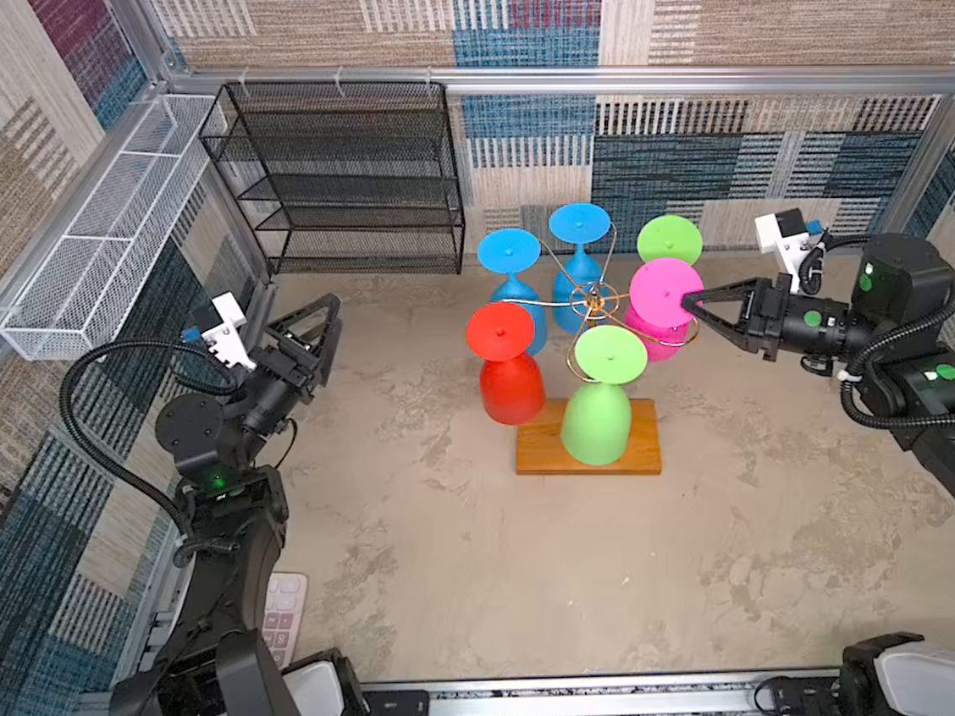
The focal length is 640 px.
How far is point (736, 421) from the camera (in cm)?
100.5
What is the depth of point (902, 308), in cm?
53.1
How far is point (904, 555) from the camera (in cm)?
87.7
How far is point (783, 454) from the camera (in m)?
0.971
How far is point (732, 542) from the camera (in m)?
0.886
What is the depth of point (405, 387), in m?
1.051
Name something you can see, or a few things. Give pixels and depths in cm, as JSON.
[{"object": "wooden rack base", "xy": [537, 441], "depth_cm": 96.9}, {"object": "gold wire glass rack", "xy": [596, 299], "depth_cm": 73.5}, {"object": "red wine glass", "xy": [501, 334], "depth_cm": 70.2}]
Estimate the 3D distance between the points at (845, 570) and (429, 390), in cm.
65.8
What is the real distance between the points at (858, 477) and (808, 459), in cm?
7.3
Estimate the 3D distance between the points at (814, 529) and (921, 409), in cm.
45.1
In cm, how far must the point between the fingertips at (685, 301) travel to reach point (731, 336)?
6.2
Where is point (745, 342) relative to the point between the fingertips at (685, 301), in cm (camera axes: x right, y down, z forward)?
4.7, 4.1, -4.8
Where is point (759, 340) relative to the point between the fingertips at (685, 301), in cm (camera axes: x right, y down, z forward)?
5.5, 3.8, -6.8
